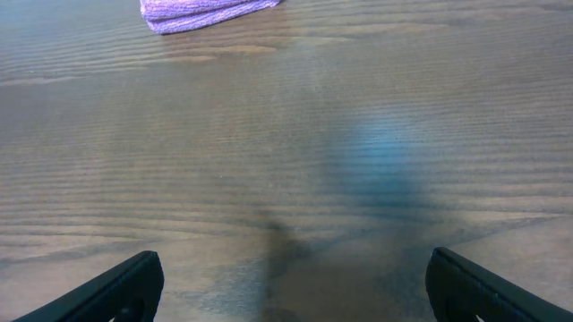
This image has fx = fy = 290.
Looking through the camera, the purple cloth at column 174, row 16 is about 0.302 m away.
The up/down offset of the purple cloth from the tool axis, in the end effector's frame, is 0.076 m up.
The left/right gap between the gripper fingers and the purple cloth measures 0.120 m to the left.
